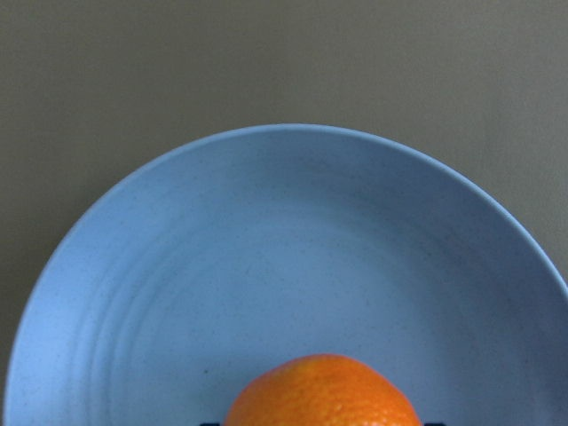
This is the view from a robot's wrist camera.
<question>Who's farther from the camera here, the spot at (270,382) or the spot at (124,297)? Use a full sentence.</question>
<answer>Comparing the spot at (270,382) with the spot at (124,297), the object at greater depth is the spot at (124,297).</answer>
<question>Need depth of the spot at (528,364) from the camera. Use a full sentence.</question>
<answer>In camera coordinates, the spot at (528,364) has a depth of 15.8 centimeters.</answer>
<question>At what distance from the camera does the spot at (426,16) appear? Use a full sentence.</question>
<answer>In camera coordinates, the spot at (426,16) has a depth of 19.1 centimeters.</answer>
